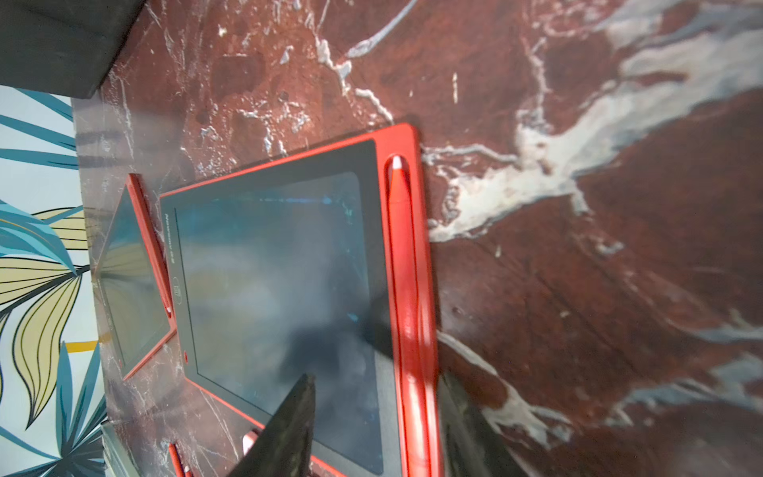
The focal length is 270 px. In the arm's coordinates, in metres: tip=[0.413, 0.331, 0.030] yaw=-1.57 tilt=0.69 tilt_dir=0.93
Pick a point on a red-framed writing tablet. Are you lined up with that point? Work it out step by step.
Red-framed writing tablet: pixel (272, 288)
Where the gripper would land, going straight down: (391, 373)
Gap right in the image: about -0.072 m
Gap up in the image: about 0.020 m
Image right, in the arm's axes = (cos(yaw), sin(yaw)) = (cos(-1.57), sin(-1.57)) = (0.001, -1.000)
Image up, in the arm's axes = (-sin(yaw), cos(yaw)) = (1.000, 0.001)
Move = gap right * image right + gap up * image up = -0.072 * (0.001, -1.000) + 0.020 * (1.000, 0.001) = (0.020, 0.072) m
Target = tip + move = (0.413, 0.331) + (0.020, 0.072) = (0.433, 0.403) m
Distance to move = sqrt(0.020^2 + 0.072^2) = 0.075 m
Lined up (within 0.02 m)? 0.075 >= 0.02, so no
